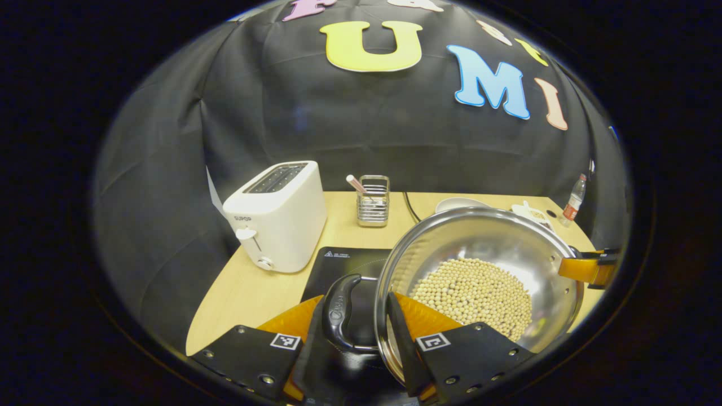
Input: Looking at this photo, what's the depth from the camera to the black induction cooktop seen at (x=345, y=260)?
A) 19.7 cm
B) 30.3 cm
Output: B
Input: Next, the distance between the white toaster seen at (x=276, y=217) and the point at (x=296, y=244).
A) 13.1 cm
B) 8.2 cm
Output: B
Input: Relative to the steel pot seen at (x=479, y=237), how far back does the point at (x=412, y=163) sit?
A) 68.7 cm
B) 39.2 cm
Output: B
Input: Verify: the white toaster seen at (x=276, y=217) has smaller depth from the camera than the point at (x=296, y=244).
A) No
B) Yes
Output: B
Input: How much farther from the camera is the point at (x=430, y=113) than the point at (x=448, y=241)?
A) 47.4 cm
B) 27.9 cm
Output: B
